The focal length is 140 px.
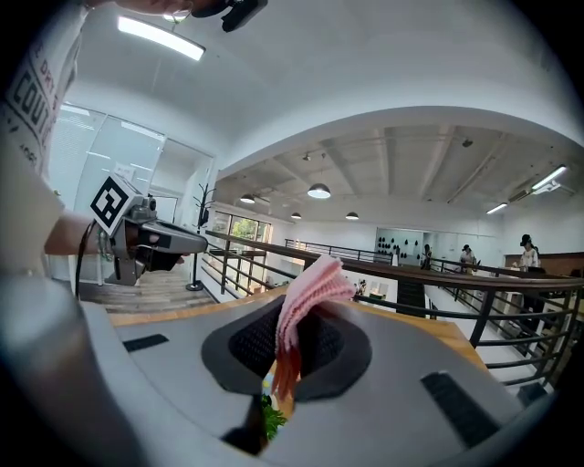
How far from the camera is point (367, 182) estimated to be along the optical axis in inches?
168.84

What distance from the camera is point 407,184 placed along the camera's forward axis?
364.7 cm

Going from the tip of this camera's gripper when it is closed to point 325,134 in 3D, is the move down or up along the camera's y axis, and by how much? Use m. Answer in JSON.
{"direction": "up", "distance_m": 0.940}

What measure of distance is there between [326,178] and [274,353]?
15.833 feet

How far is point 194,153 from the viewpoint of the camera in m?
1.98

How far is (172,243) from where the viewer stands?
140 mm

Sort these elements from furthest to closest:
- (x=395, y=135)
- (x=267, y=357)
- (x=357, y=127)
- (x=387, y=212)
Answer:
(x=387, y=212), (x=395, y=135), (x=357, y=127), (x=267, y=357)

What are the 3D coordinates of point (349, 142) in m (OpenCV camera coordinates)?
(1.303, -2.053, 2.814)

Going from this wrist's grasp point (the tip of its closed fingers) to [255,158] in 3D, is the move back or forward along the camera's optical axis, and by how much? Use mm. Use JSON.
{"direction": "forward", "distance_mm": 1599}

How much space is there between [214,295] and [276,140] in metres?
2.12

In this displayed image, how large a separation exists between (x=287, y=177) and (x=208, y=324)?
4709 millimetres

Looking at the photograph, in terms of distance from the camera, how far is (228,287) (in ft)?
5.68

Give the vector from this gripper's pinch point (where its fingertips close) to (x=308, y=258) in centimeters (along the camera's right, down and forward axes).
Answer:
(12.0, 16.1, 90.2)

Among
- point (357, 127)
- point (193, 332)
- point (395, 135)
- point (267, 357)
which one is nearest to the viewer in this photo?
point (267, 357)

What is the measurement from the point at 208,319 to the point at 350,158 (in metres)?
4.14

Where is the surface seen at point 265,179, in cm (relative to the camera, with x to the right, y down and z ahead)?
(-103.5, -183.9, 479.3)

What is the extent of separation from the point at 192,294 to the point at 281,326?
7.637ft

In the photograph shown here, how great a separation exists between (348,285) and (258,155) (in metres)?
1.90

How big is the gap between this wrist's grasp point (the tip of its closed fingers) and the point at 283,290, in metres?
0.70

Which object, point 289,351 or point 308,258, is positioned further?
point 308,258

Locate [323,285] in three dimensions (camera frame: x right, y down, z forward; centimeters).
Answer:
(2.1, 3.9, 9.2)

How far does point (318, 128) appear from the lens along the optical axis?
1060 millimetres

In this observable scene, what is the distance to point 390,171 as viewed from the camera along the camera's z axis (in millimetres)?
3374

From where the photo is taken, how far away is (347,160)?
11.324 ft

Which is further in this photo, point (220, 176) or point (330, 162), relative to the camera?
point (330, 162)

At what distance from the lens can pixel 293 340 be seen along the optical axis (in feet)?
0.28
